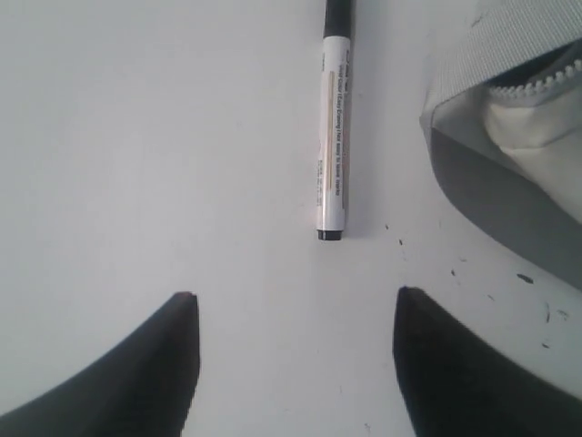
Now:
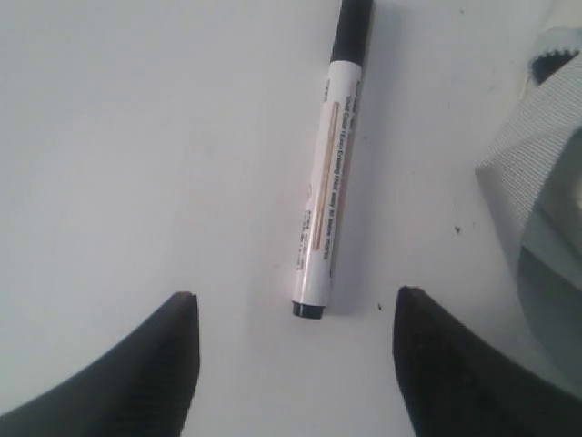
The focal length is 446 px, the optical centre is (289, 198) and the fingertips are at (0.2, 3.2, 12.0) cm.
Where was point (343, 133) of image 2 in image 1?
[339, 95]
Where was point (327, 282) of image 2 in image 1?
[342, 212]
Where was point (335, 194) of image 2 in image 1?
[339, 144]
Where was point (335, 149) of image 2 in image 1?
[334, 109]
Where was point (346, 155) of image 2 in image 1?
[344, 112]
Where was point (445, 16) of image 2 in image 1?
out of view
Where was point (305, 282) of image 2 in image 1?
[324, 214]
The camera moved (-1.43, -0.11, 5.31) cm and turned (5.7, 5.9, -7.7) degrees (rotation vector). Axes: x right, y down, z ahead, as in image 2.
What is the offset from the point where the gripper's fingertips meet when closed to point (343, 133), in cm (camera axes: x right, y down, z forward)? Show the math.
Same point in image 1: (339, 95)
Lens distortion: small
With the camera's turn undone = (339, 95) rotated by (-5.7, -5.9, 7.7) degrees = (303, 146)
Parallax in x = 303 - 343 = -40 px
Pixels from centre = 303 - 289 = 14 px
Depth = (focal length * move right - pixels from centre * move ahead) / parallax = (446 * (-1.43) - 14 * 5.31) / (-40) = (-637.78 - 74.34) / (-40) = -712.12 / (-40) = 17.8 cm
Right of the camera = (x - centre x) * depth / focal length = (343 - 289) * 17.8 / 446 = 2.2 cm
Down from the camera = (y - centre y) * depth / focal length = (133 - 198) * 17.8 / 446 = -2.6 cm
From the fingertips = (right, down, depth) - fingertips = (2.2, -2.6, 17.8) - (0.2, 3.2, 12.0) = (2.0, -5.8, 5.8) cm
Between the fingers? no
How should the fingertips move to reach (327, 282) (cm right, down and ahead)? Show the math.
Same point in image 1: (342, 212)
Lens distortion: small
With the camera's turn undone = (342, 212) rotated by (-5.7, -5.9, 7.7) degrees = (291, 260)
Parallax in x = 291 - 327 = -36 px
Pixels from centre = 291 - 289 = 2 px
Depth = (focal length * move right - pixels from centre * move ahead) / parallax = (446 * (-1.43) - 2 * 5.31) / (-36) = (-637.78 - 10.62) / (-36) = -648.4 / (-36) = 18.0 cm
Right of the camera = (x - centre x) * depth / focal length = (327 - 289) * 18.0 / 446 = 1.5 cm
Down from the camera = (y - centre y) * depth / focal length = (282 - 198) * 18.0 / 446 = 3.4 cm
From the fingertips = (right, down, depth) - fingertips = (1.5, 3.4, 18.0) - (0.2, 3.2, 12.0) = (1.3, 0.2, 6.0) cm
Between the fingers? no
